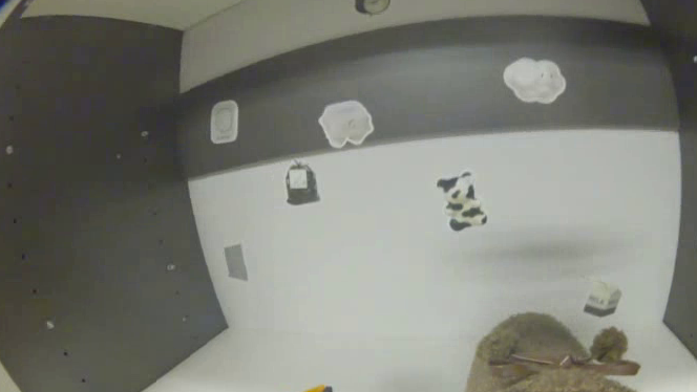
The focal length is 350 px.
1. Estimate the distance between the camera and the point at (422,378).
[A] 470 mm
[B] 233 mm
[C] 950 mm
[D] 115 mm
[B]
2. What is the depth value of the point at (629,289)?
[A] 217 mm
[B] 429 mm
[A]
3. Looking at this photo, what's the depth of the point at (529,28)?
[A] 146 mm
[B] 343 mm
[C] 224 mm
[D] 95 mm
[C]
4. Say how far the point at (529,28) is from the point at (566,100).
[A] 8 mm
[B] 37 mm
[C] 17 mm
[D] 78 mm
[D]
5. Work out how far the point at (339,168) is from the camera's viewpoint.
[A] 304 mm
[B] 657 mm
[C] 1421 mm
[A]
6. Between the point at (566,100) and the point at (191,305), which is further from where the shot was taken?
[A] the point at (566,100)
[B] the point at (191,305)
[B]
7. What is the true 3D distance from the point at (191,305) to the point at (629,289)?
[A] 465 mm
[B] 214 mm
[A]
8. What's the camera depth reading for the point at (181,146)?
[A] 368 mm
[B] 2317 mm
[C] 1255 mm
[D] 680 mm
[A]
